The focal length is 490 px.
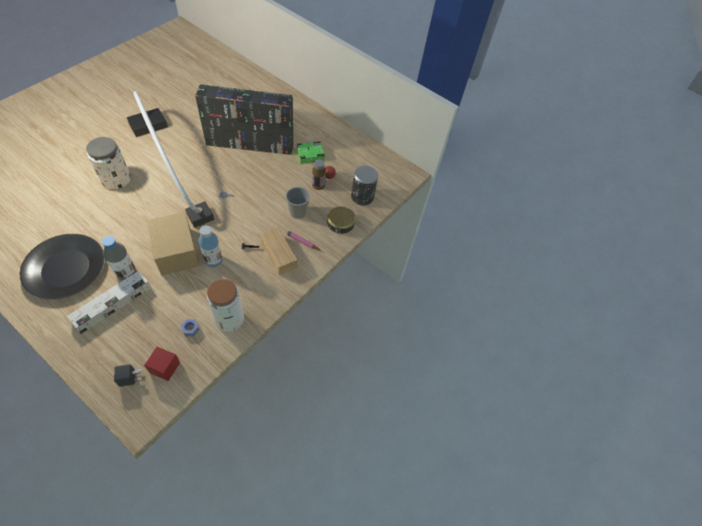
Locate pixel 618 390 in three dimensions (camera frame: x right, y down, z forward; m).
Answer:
(1.116, 0.532, 2.026)

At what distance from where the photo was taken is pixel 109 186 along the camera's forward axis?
4.844 feet

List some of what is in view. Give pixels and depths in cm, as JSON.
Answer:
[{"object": "box", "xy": [108, 302], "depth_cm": 124.8}, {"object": "bottle", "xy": [118, 258], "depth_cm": 124.5}, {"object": "cube", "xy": [162, 363], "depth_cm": 115.4}]

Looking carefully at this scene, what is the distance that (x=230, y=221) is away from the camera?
1.464 meters

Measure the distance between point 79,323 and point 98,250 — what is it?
234 mm

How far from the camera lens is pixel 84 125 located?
64.20 inches

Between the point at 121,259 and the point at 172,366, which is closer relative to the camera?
the point at 172,366

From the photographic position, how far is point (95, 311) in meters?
1.232

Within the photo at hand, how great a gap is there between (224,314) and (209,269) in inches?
9.12

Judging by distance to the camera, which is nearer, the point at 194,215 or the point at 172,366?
the point at 172,366

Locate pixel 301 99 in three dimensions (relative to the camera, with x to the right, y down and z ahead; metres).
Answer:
(-0.181, -0.601, 1.795)

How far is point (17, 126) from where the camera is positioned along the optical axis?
1.603 m

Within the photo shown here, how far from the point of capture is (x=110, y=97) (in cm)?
171.4

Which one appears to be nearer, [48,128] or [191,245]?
[191,245]

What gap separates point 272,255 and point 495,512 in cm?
122.7

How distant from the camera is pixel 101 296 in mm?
1257

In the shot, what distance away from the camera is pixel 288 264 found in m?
1.355

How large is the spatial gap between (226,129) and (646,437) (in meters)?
1.961
